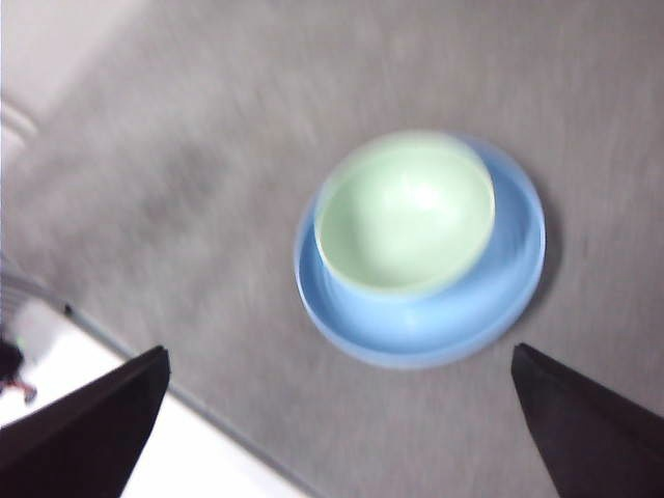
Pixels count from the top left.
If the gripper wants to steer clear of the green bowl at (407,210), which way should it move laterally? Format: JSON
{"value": "left"}

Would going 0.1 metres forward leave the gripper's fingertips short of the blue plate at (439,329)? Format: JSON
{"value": true}

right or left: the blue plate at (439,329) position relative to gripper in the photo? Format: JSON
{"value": "right"}

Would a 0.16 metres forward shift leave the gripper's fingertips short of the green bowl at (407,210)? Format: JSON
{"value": true}

